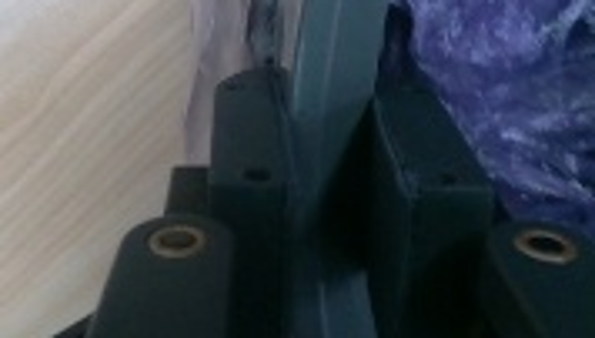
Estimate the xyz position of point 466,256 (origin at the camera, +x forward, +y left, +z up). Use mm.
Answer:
(80, -18, -9)

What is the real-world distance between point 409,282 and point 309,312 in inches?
0.88

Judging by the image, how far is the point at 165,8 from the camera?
0.37 m

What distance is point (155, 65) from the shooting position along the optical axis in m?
0.38

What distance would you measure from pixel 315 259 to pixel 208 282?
3.3 cm

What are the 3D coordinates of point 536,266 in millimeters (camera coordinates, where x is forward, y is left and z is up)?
(72, -23, -9)

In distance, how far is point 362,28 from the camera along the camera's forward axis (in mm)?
91

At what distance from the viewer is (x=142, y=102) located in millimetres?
380

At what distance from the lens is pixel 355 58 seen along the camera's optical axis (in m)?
0.09

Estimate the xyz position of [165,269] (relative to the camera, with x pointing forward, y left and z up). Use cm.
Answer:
(6.9, 1.2, -0.9)

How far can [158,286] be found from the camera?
2.63 inches

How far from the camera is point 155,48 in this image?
1.234 feet

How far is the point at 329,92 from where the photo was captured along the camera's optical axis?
9.3cm

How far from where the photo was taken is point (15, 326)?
15.27 inches

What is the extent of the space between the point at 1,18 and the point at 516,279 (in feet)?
1.12

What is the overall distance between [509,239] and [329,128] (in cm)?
2.8
